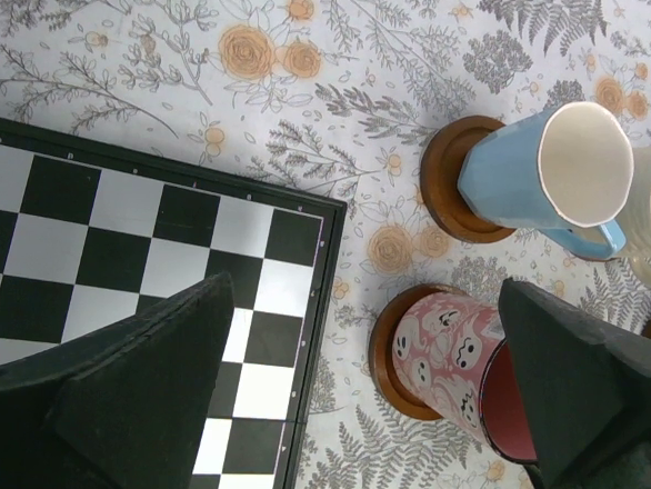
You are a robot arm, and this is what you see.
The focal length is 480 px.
<question>how much do we shift the wrist sideways to center the fingers on the pink cup seen at 452,360
Reply in plain English.</question>
<answer>It's 5.1 centimetres right.</answer>
<question>I need to center on the chequered board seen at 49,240. Shift left or right? Reply in plain English.</question>
<answer>Pretty sure it's left.</answer>
<question>How much more must the gripper move forward for its fingers to be level with the coaster seen at 461,135? Reply in plain English.</question>
<answer>Approx. 23.7 centimetres.</answer>
<question>The coaster seen at 461,135, relative to the gripper: left side or right side? Reply in plain English.</question>
<answer>I'm going with right.</answer>
<question>Tell me how far into the scene the chequered board sits, measured from the camera. Reply in plain English.</question>
<answer>Roughly 27.6 centimetres from the viewpoint.</answer>
